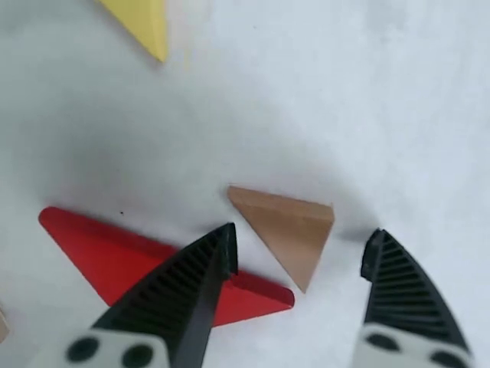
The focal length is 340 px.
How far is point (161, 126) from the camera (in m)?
0.104
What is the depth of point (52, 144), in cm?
11.0
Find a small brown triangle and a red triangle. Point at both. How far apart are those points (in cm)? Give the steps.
Small brown triangle: pixel (287, 225), depth ≈ 11.0 cm
Red triangle: pixel (129, 260), depth ≈ 12.0 cm
Gap across the image ≈ 5.6 cm
Depth gap = 12.0 − 11.0 = 1.0 cm
Straight-line distance = √(gap across the image² + depth gap²) = √(5.6² + 1.0²) = 5.7 cm
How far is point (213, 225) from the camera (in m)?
0.121
